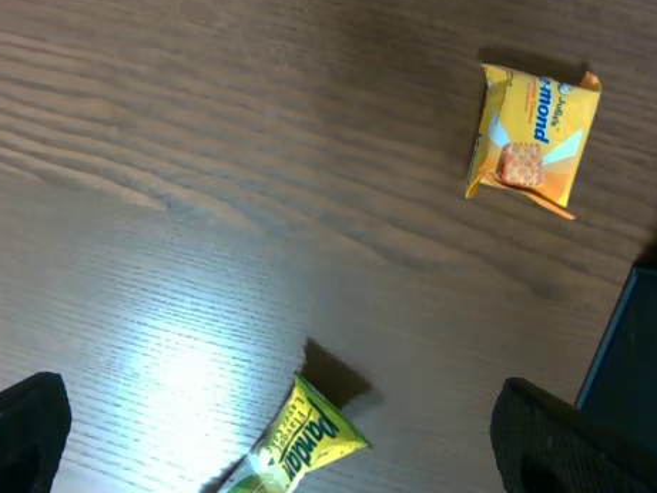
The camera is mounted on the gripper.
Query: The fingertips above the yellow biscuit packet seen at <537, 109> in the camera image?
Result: no
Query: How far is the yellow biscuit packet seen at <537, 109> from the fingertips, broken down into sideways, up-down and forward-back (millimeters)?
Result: right 132, up 28, forward 166
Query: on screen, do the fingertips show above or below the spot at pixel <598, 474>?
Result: above
